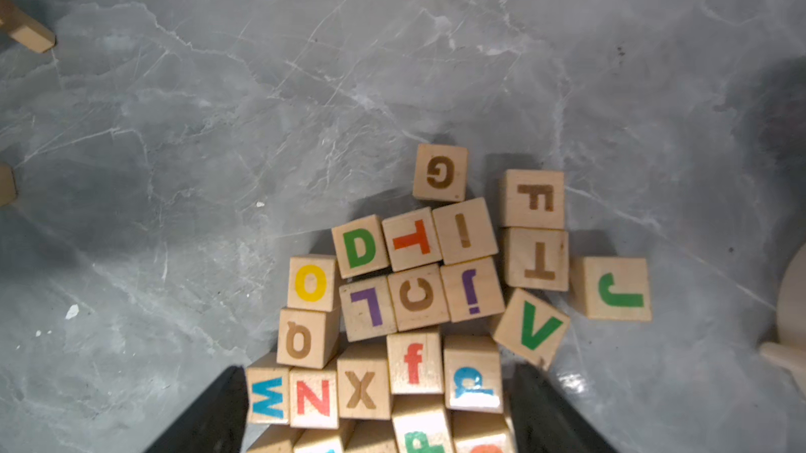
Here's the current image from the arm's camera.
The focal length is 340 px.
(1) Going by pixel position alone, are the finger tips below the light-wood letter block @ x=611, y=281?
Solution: Yes.
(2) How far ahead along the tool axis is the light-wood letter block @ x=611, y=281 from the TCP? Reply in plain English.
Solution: Looks like 2.8 in.
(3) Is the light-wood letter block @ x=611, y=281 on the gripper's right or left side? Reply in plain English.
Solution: For the light-wood letter block @ x=611, y=281, it's right.
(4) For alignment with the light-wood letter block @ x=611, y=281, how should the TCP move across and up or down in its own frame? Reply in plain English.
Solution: Go 4.8 in to the right and 1.0 in down.
